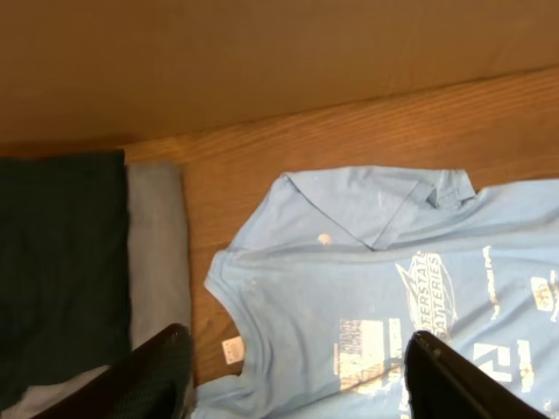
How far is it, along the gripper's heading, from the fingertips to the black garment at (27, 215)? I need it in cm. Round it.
27 centimetres

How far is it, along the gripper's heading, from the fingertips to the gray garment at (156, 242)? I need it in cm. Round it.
29 centimetres

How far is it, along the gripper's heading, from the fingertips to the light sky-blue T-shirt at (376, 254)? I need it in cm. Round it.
33 centimetres

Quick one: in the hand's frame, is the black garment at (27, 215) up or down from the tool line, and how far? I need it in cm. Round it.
Down: 10 centimetres

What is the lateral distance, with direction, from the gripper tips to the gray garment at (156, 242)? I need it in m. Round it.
Left: 0.16 metres

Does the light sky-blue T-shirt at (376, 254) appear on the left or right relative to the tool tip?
Right

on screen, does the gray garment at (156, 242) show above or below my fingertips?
Above

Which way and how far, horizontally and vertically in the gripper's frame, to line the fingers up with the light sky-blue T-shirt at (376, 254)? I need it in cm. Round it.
Right: 9 centimetres, then down: 18 centimetres

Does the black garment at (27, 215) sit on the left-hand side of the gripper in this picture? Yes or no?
Yes

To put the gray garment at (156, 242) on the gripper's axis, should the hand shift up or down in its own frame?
Down

